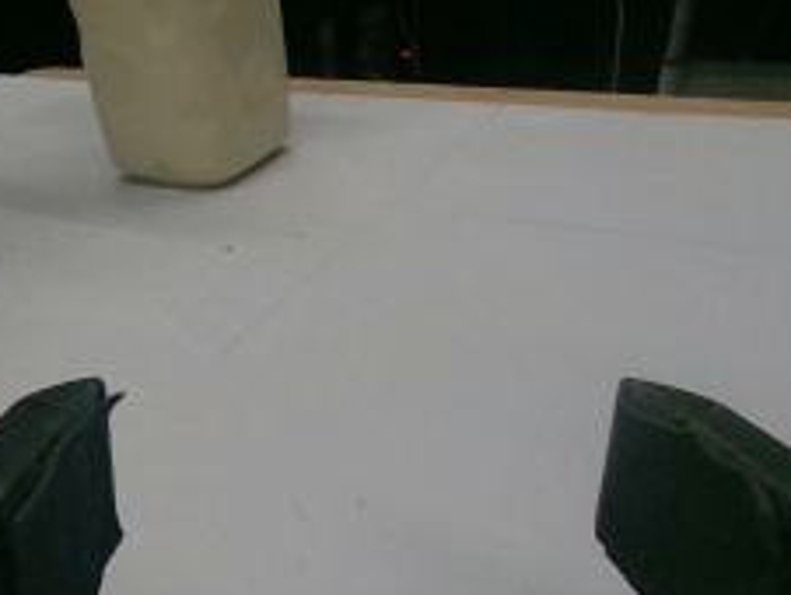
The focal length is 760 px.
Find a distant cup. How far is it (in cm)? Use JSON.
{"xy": [190, 82], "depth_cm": 34.0}
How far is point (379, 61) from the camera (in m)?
1.901
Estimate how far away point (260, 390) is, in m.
0.238
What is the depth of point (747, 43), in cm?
140.1
